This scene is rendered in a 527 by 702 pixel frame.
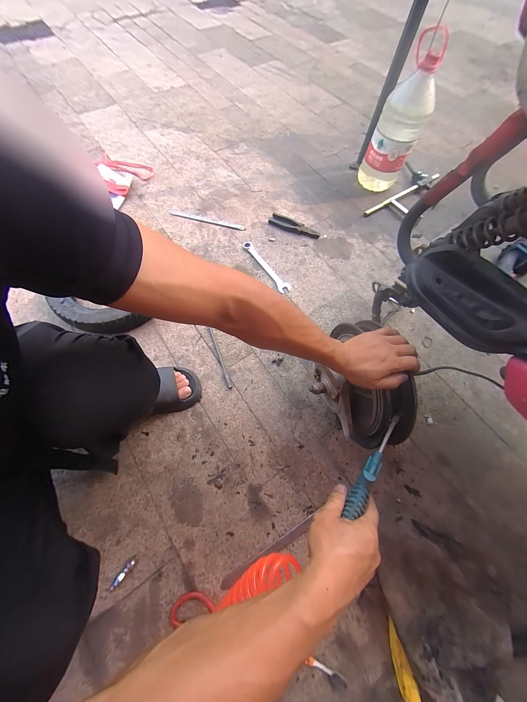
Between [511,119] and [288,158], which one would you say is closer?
[511,119]

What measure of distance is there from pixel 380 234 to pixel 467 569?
3.203 ft

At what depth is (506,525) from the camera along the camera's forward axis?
503 mm

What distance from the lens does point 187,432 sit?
0.573 metres

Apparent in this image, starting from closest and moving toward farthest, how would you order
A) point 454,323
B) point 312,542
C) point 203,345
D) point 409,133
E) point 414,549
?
1. point 312,542
2. point 454,323
3. point 414,549
4. point 203,345
5. point 409,133

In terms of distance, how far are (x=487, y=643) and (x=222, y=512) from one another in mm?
549

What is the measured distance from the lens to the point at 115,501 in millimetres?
514

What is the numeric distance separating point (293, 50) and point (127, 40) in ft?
3.122

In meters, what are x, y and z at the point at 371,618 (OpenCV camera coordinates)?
(0.219, 0.545, 0.457)

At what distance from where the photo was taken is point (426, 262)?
388mm

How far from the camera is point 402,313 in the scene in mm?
723

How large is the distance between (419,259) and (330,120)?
1.228 m

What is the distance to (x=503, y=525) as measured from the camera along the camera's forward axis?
502 mm

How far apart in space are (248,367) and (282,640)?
1.628 feet

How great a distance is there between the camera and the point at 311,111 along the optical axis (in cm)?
116.5

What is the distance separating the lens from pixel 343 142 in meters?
1.061

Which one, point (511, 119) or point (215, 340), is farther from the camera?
point (215, 340)

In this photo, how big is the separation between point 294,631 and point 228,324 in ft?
0.963

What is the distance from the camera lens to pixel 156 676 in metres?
0.171

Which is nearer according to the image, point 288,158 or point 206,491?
point 206,491

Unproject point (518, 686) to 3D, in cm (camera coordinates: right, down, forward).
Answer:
(46.7, 61.5, 41.2)

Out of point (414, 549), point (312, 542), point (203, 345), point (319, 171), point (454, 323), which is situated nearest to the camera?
point (312, 542)

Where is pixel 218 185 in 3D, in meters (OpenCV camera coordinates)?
(-0.180, -0.659, 0.894)
